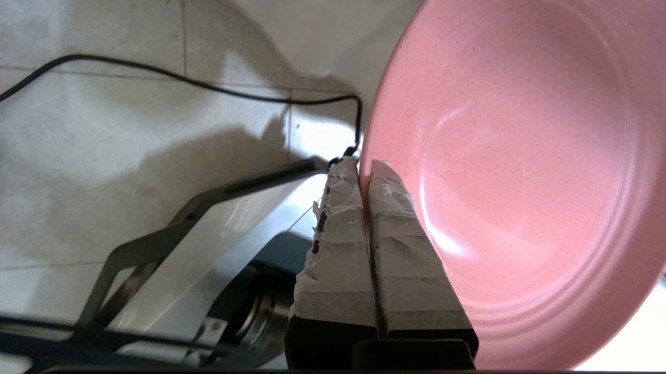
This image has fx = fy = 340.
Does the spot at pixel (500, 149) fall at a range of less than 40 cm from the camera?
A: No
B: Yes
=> B
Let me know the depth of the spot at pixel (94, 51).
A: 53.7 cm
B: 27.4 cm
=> A
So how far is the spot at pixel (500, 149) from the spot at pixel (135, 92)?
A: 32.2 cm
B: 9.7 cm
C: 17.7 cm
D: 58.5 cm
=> D
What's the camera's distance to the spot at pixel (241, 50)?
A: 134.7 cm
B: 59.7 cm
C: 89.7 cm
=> B
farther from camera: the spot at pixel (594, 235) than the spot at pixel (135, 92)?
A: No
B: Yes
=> A
